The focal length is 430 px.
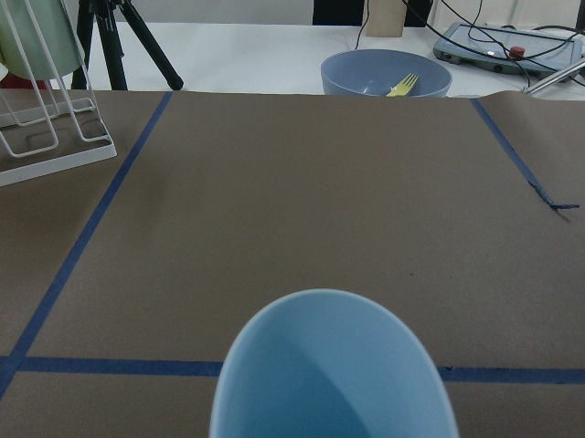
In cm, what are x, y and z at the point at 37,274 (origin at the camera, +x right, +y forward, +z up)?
(-18.8, 31.3, -3.9)

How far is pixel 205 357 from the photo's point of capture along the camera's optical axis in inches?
10.37

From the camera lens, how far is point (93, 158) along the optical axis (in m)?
0.424

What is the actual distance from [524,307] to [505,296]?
0.044 ft

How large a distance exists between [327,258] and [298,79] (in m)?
0.606

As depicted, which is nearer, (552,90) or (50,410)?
(50,410)

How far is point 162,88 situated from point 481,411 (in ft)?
2.453

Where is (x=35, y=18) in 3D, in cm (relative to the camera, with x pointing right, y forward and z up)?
(-22.5, 36.9, 17.7)

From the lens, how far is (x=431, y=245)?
34.2 cm

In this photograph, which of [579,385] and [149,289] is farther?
[149,289]

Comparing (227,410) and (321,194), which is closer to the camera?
(227,410)

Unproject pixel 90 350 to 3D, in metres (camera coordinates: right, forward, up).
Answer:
(-0.127, 0.266, -0.081)

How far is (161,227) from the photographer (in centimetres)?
35.4

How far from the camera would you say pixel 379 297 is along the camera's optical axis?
300 millimetres

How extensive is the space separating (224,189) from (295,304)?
9.90 inches

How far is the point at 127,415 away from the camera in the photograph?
0.236m

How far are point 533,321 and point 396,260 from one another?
0.328 feet

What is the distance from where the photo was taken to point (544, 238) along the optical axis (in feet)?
1.149

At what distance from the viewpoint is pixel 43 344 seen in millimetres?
269

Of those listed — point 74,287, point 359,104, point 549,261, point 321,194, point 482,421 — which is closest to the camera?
point 482,421

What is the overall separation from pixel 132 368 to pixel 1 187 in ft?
0.827

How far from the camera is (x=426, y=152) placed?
0.449 m

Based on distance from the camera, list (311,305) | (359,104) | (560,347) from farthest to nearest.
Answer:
1. (359,104)
2. (560,347)
3. (311,305)
